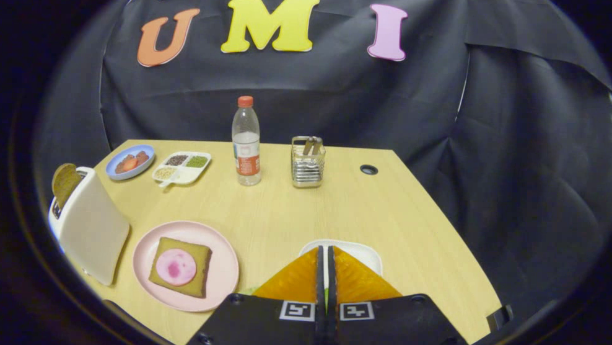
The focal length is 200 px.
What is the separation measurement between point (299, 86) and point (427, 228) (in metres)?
0.677

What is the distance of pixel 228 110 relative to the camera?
27.91 inches

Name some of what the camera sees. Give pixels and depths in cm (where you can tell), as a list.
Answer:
- divided white dish (181,167): 49.3 cm
- water bottle (246,143)
- leafy greens (327,295)
- metal cutlery holder (308,162): 47.4 cm
- white toaster (94,231)
- blue plate (130,162)

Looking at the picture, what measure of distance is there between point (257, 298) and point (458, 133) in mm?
971

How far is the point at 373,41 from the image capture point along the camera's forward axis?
0.574 metres

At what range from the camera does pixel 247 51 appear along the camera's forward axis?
23.22 inches

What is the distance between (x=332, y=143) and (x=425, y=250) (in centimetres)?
63.2

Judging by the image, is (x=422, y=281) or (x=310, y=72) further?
(x=310, y=72)

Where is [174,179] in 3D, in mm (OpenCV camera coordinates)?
(-352, 27, 445)

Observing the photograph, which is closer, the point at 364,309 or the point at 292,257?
the point at 364,309

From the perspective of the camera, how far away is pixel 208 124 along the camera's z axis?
0.728m

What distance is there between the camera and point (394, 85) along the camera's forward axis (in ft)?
2.259

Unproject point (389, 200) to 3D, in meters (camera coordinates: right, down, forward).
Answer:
(0.204, 0.082, 0.458)

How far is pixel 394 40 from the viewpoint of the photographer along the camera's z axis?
56.0cm

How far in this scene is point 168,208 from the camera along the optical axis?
0.373 meters

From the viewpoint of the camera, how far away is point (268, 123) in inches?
29.83

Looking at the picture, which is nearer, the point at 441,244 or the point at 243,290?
the point at 243,290

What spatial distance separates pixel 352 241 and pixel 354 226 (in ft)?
0.151
